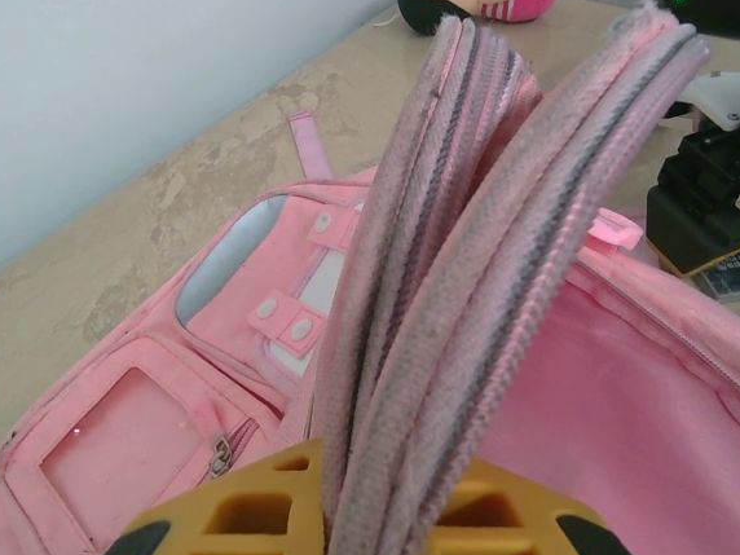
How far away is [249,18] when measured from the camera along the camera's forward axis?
0.583 m

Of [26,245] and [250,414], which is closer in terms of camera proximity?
[250,414]

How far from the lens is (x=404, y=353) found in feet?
0.203

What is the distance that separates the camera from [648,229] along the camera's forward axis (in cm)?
33.8

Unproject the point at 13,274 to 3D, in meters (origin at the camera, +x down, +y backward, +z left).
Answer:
(-0.002, -0.460, 0.336)

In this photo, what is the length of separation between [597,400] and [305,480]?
219mm

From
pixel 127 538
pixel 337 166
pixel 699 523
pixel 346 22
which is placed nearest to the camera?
pixel 127 538

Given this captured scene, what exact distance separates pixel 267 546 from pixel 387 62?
0.596m

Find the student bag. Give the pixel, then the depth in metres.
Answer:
[203,393], 0.278 metres

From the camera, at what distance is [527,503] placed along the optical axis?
0.067 meters

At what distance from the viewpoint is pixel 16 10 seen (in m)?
0.423

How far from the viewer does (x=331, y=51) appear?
618 mm

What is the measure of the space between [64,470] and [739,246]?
15.90 inches

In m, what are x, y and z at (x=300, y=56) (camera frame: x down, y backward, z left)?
(-0.294, -0.664, 0.092)

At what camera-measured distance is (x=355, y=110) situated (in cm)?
53.7

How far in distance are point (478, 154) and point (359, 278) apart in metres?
0.025

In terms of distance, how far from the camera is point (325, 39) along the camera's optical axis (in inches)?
26.77

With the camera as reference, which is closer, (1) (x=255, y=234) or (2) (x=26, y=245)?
(1) (x=255, y=234)
